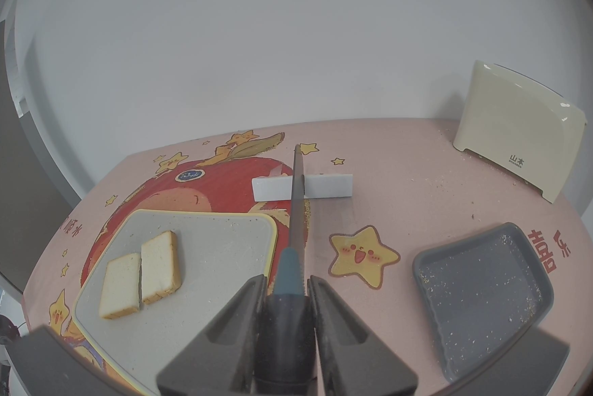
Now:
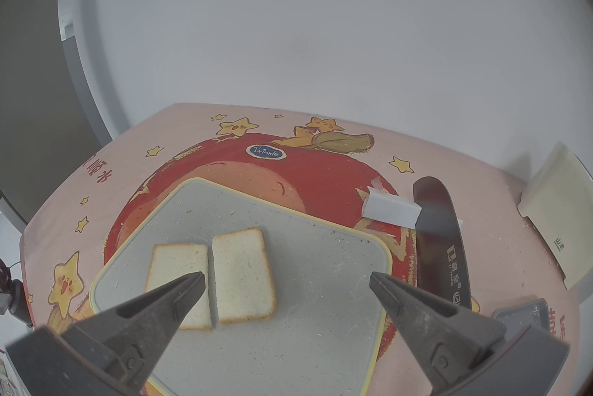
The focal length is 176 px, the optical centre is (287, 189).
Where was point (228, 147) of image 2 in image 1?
[163, 180]
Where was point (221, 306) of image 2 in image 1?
[143, 290]
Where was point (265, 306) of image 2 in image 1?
[167, 283]
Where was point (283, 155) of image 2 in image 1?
[202, 173]
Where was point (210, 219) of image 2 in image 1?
[144, 235]
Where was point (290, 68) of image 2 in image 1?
[203, 99]
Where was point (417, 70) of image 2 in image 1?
[304, 61]
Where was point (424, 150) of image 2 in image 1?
[336, 128]
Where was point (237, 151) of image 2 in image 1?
[169, 181]
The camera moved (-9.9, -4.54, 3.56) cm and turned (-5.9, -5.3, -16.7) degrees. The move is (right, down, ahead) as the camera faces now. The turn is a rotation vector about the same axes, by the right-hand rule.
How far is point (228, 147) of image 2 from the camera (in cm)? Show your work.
Match in image 1: (163, 180)
Lens distortion: too large to triangulate
Estimated depth ≈ 28.1 cm
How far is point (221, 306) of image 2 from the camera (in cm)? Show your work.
Match in image 1: (143, 290)
Lens distortion: too large to triangulate
Estimated depth ≈ 11.0 cm
